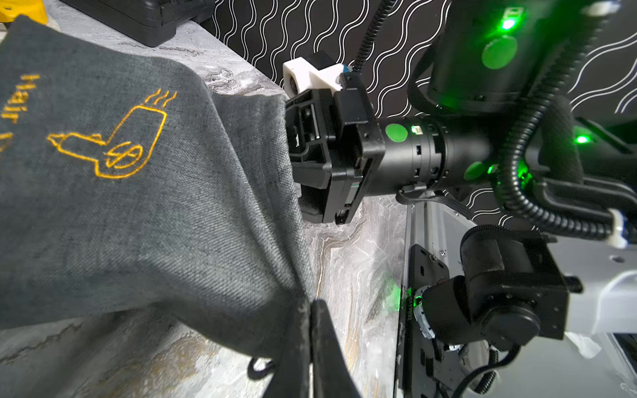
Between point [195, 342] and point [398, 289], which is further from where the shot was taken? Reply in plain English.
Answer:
For point [398, 289] versus point [195, 342], the deeper object is point [398, 289].
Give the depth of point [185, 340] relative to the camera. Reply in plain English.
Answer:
Point [185, 340] has a depth from the camera of 17.5 cm.
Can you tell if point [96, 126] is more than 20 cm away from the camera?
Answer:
nope
